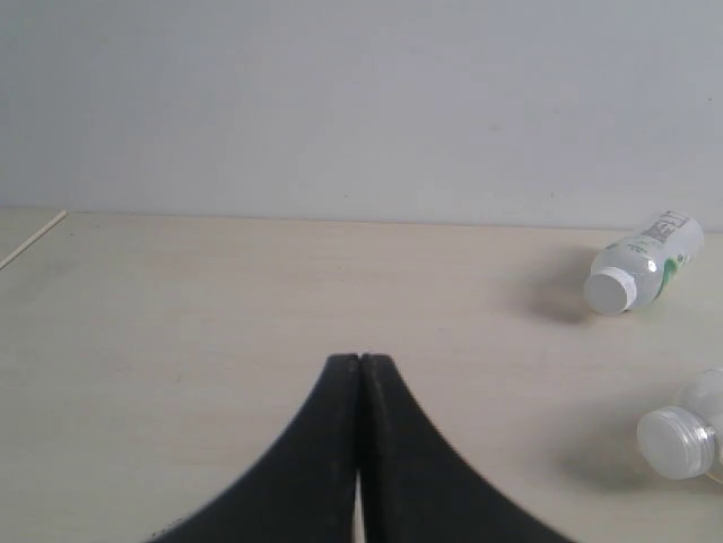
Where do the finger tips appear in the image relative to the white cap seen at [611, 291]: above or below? below
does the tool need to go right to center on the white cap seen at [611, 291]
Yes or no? yes
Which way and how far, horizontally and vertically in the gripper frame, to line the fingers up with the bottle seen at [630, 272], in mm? right 239 millimetres, then down 124 millimetres
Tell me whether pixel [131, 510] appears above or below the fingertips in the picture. below
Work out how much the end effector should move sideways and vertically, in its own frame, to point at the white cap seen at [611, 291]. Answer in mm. right 219 millimetres, then down 137 millimetres
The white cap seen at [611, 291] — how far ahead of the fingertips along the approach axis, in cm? 34.4 centimetres
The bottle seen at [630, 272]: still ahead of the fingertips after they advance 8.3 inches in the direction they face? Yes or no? yes
